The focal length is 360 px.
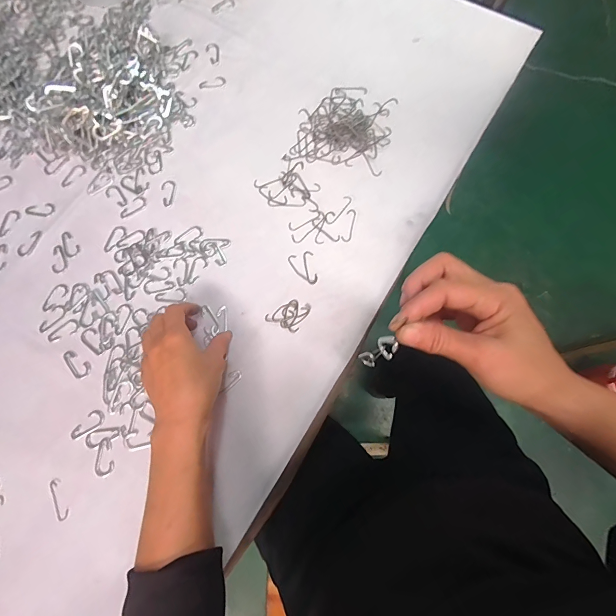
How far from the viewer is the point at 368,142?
464 mm

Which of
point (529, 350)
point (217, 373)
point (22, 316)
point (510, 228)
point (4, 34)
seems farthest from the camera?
point (510, 228)

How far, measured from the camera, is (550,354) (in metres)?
0.225

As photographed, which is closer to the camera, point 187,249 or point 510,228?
point 187,249

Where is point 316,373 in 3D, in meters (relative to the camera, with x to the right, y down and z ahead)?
(0.009, 0.071, 0.384)

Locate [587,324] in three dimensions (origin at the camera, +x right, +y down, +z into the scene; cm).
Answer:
(98.9, 6.0, 126.4)

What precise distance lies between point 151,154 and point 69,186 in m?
0.112

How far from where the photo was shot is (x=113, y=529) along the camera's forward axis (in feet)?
1.155

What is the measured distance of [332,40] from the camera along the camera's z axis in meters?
0.518

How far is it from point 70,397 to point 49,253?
179mm

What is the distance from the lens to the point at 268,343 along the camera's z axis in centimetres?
39.8

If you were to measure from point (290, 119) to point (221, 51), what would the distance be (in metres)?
0.155

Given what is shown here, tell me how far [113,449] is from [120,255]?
219 mm

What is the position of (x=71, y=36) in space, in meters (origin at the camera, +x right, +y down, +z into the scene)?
(-0.346, -0.397, 0.521)

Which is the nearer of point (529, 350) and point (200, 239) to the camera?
point (529, 350)

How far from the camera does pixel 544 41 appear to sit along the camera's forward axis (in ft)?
6.197

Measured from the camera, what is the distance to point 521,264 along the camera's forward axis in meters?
1.300

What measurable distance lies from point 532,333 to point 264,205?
1.081 ft

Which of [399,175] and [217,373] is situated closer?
[217,373]

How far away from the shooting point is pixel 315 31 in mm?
521

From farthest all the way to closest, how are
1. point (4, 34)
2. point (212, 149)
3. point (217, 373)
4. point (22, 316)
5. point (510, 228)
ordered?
point (510, 228) → point (4, 34) → point (212, 149) → point (22, 316) → point (217, 373)

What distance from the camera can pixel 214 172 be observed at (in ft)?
1.513

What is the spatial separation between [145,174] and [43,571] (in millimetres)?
444
